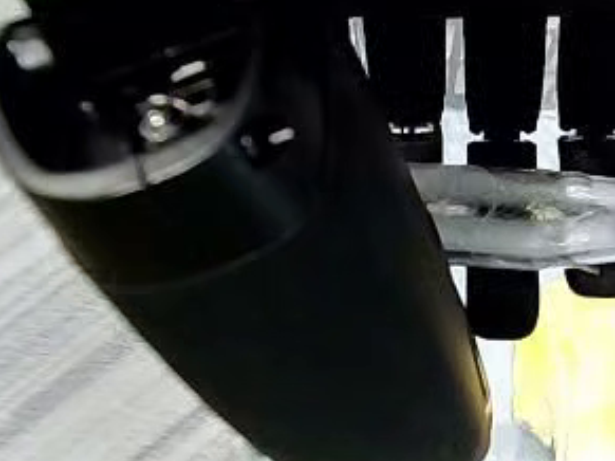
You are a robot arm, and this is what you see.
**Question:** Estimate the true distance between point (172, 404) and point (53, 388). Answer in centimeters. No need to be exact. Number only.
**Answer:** 15

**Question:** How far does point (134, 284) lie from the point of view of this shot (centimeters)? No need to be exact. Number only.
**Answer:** 6

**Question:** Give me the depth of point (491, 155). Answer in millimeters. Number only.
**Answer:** 125

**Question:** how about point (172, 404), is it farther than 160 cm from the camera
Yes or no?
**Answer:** No.

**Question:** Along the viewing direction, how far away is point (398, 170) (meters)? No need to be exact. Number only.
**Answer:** 0.07

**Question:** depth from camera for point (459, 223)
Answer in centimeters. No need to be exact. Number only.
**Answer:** 11

